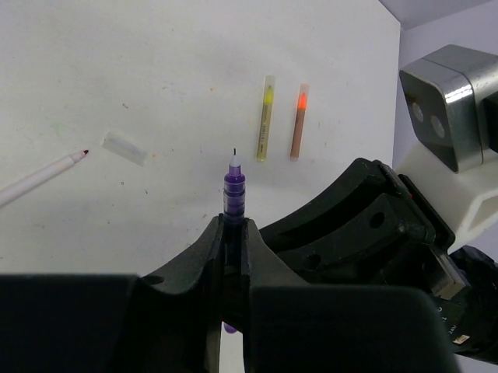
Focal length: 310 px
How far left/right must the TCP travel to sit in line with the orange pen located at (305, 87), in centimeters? Right by 9.1 cm
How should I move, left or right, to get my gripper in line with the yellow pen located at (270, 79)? Right
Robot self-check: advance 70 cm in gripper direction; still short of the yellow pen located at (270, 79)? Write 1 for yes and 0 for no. 0
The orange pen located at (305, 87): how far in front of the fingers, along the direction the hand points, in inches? 13.6 in
